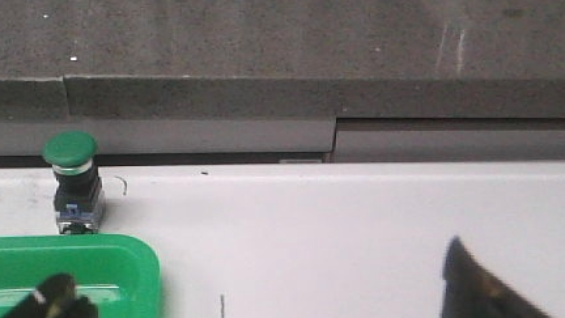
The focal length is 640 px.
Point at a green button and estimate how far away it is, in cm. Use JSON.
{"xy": [69, 148], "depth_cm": 47.3}
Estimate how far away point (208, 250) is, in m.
0.494
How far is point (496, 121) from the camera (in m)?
0.576
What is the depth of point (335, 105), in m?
0.542
